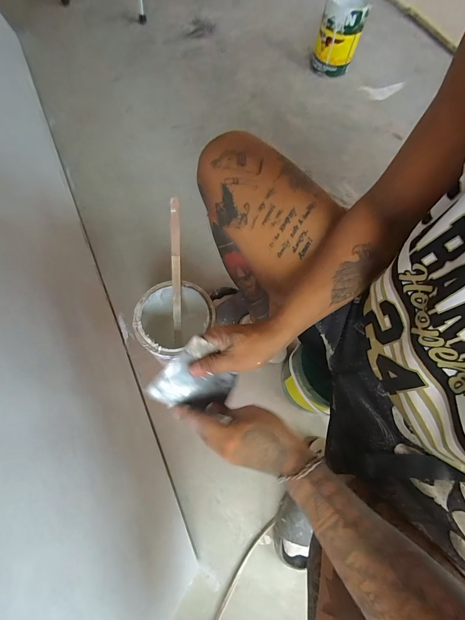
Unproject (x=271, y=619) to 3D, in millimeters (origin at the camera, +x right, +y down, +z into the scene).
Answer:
(82, 643, 537)

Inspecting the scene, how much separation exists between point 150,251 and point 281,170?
0.591m

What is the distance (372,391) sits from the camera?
37.2 centimetres

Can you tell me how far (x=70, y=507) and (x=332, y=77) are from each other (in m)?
1.780

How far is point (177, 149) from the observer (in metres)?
1.169

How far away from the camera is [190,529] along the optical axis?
0.574 metres

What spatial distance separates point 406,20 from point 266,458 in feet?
6.976

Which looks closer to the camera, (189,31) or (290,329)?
(290,329)

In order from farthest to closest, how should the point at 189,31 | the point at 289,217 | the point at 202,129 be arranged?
1. the point at 189,31
2. the point at 202,129
3. the point at 289,217

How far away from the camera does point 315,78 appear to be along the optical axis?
1.339 metres

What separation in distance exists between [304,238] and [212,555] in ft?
2.181

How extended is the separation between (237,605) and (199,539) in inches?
5.61

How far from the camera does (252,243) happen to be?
455 mm

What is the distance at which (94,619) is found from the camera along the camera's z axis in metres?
0.300

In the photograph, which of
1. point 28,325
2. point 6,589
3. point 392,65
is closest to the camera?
point 6,589

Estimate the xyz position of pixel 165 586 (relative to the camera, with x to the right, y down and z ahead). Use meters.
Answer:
(-0.111, 0.459, 0.431)

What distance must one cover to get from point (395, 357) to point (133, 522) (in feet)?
1.565

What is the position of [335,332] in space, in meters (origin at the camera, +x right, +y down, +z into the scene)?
(0.160, 0.037, 0.436)

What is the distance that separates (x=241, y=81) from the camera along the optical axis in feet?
4.262

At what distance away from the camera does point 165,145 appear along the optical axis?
1.159 m

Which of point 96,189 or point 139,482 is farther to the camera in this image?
point 96,189

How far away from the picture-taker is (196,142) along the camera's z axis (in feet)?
3.870

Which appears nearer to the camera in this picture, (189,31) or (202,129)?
(202,129)
